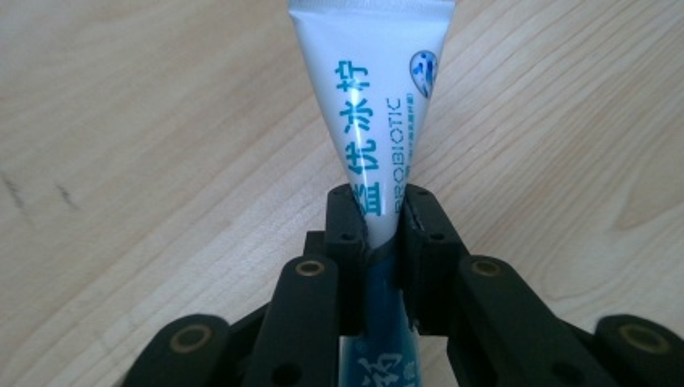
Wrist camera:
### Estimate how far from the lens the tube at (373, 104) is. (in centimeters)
Depth: 8.4 centimeters.

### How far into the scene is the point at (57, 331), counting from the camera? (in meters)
It's 0.160 meters away.

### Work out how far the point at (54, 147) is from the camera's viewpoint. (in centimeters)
17.1 centimeters from the camera.

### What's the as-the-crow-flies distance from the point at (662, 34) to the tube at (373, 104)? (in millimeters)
About 161 millimeters, straight-line.

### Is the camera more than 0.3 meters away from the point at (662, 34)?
No

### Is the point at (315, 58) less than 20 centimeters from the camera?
Yes

